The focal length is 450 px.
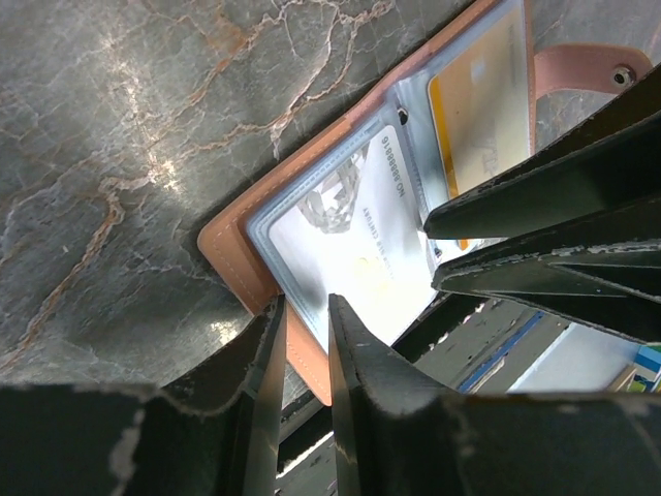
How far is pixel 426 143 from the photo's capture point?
0.162 meters

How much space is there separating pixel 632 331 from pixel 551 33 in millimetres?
134

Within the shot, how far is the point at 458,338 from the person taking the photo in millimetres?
261

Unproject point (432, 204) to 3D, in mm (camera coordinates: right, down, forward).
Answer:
(39, -17, 177)

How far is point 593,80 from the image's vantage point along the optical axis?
7.81 inches

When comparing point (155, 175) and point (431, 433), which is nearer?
point (431, 433)

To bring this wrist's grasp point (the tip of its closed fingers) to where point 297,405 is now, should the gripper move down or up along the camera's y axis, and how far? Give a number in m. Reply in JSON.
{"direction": "down", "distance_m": 0.049}

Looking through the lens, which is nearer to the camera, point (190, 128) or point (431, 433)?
point (431, 433)

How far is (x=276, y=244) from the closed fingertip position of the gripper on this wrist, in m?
0.026

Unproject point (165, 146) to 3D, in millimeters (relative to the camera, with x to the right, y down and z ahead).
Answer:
(-41, -25, 109)

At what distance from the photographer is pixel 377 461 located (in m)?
0.053

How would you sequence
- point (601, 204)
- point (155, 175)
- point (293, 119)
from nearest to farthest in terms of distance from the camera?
point (155, 175) → point (293, 119) → point (601, 204)

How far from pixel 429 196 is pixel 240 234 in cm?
8.0

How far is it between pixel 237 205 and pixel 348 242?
0.044 meters

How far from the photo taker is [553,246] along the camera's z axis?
134mm

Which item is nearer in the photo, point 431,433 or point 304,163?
point 431,433

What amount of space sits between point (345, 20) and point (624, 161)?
95 millimetres

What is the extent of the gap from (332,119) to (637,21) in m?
0.228

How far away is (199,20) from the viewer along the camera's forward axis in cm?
10.3

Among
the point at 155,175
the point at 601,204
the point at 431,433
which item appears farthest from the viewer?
the point at 601,204

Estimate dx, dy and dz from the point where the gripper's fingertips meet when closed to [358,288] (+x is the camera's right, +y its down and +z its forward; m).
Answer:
(0.019, -0.004, 0.017)

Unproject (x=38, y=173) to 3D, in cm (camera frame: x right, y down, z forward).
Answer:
(-6.2, -1.6, 9.3)

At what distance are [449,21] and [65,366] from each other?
0.163 m

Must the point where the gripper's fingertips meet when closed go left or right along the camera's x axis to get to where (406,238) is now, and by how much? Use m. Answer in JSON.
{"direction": "right", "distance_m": 0.037}

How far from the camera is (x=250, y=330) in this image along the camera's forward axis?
0.109 m

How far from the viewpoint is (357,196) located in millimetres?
149

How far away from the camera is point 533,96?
0.194 metres
